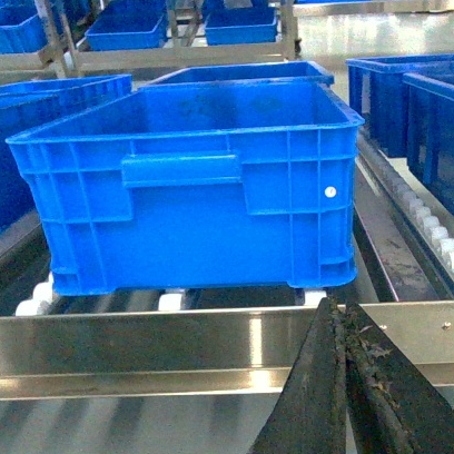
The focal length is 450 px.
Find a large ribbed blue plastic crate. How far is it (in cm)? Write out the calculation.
Pixel: (179, 185)
Opposite edges: (33, 192), (352, 182)
Apparent size = sqrt((352 - 33)^2 + (192 - 182)^2) = 319 px
Actual size: about 28.9 cm
Depth = focal length * actual size / apparent size = 450 * 28.9 / 319 = 40.8 cm
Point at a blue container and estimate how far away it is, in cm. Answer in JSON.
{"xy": [377, 90], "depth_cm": 89.9}
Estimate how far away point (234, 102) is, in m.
0.80
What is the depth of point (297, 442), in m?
0.06
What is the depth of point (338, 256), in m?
0.44
